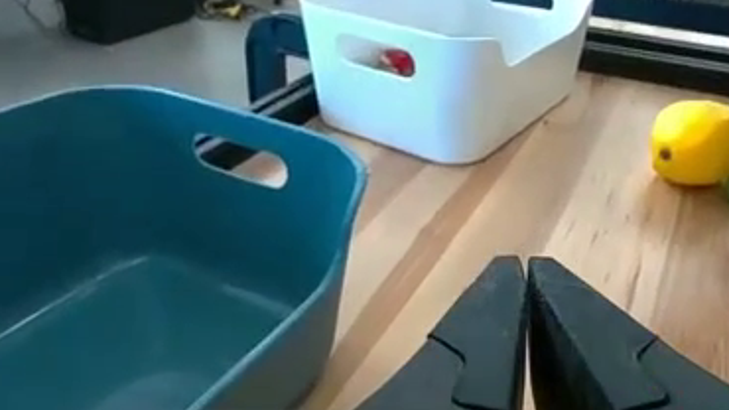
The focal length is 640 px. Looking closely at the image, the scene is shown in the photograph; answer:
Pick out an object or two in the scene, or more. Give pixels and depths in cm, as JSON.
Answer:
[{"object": "teal bin", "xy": [75, 245], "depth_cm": 28.5}]

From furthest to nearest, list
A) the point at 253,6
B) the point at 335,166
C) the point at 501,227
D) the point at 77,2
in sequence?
1. the point at 253,6
2. the point at 77,2
3. the point at 501,227
4. the point at 335,166

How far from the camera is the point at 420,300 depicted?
10.88 inches

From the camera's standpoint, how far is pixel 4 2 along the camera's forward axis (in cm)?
385.5

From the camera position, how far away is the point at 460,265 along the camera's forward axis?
0.30m

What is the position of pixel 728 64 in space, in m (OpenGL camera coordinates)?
(0.313, 0.122, -0.505)

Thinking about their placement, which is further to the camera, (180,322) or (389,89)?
(389,89)

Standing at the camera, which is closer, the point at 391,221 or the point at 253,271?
the point at 253,271

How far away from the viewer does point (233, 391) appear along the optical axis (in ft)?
0.59

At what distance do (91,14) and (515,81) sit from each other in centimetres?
338.0

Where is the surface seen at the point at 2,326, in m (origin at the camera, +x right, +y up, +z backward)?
(-0.133, -0.045, -0.265)

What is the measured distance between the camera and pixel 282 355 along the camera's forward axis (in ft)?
0.65

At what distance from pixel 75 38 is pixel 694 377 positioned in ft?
12.37

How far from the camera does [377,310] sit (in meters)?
0.27

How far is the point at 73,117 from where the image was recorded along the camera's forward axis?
0.887 ft

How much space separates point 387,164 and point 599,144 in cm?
14.1

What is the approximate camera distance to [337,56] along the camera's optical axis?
39.8cm

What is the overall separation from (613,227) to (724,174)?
0.08 metres
